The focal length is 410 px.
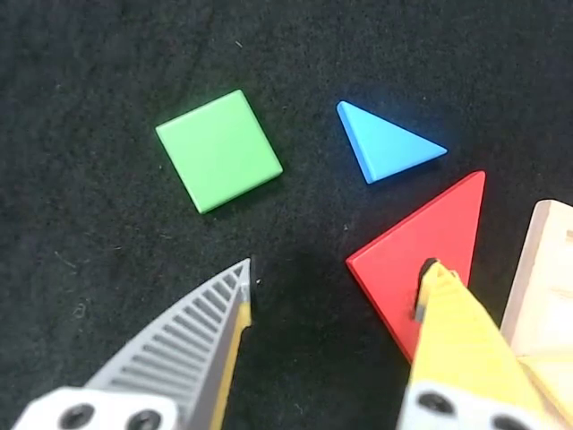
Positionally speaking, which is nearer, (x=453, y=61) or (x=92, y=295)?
(x=92, y=295)

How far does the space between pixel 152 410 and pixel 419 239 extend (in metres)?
0.117

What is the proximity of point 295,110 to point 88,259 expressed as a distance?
98 millimetres

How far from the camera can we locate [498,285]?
0.170 meters

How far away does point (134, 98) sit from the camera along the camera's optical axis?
157mm

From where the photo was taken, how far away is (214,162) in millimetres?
149

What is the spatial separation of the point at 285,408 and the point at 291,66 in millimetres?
134

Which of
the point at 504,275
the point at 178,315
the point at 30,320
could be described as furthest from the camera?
the point at 504,275

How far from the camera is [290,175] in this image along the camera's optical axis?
163 mm

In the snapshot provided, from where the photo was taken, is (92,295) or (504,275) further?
(504,275)

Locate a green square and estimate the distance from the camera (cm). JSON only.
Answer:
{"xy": [219, 150], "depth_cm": 15.0}

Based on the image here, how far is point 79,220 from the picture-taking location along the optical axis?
0.494 ft

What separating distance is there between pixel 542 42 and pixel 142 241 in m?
0.192

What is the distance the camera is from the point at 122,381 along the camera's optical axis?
8.4 cm

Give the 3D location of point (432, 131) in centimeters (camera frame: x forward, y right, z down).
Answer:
(17.2, 6.6, -3.3)

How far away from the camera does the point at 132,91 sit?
157 millimetres

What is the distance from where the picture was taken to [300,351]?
157mm

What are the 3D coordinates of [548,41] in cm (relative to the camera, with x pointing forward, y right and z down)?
(18.2, 12.2, -7.5)
